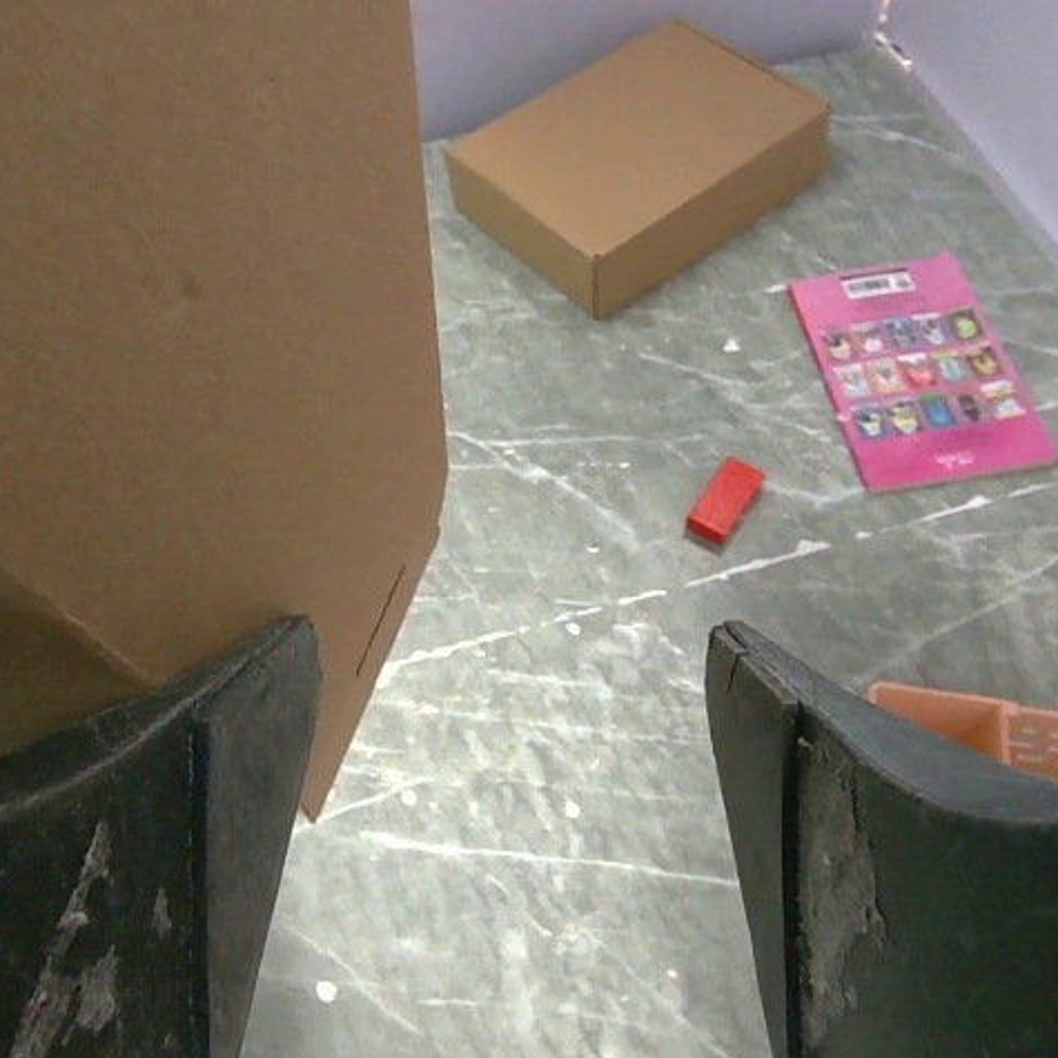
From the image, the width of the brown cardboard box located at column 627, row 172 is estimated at 0.27m.
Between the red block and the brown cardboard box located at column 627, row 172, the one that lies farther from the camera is the brown cardboard box.
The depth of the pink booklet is 0.62m.
